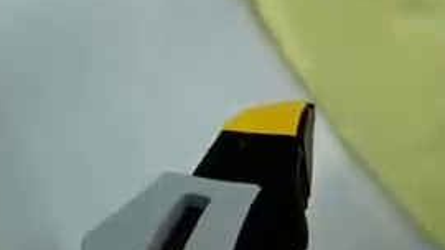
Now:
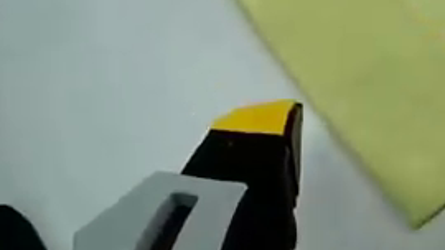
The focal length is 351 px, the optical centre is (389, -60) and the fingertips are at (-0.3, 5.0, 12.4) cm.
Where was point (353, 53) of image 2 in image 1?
[412, 126]
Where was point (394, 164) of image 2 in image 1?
out of view
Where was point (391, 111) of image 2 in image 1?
out of view
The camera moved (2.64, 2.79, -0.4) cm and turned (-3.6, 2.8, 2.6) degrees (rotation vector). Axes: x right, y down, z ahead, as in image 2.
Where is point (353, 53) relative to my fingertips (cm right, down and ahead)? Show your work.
Match in image 1: (412, 126)
Lens distortion: too large to triangulate
Depth by eye: about 16.3 cm
Right of the camera: about -1.7 cm
Down from the camera: about 5.5 cm
From the fingertips = (right, down, depth) - fingertips = (-1.7, 5.5, 16.3) - (-0.3, 5.0, 12.4) = (-1.4, 0.5, 3.9) cm
Between the fingers? no
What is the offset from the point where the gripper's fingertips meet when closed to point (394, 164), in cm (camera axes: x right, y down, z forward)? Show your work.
Match in image 1: out of view, so can't triangulate
Depth by eye: about 12.6 cm
Right of the camera: about 0.2 cm
Down from the camera: about 9.4 cm
From the fingertips = (right, down, depth) - fingertips = (0.2, 9.4, 12.6) - (-0.3, 5.0, 12.4) = (0.5, 4.4, 0.2) cm
Between the fingers? no
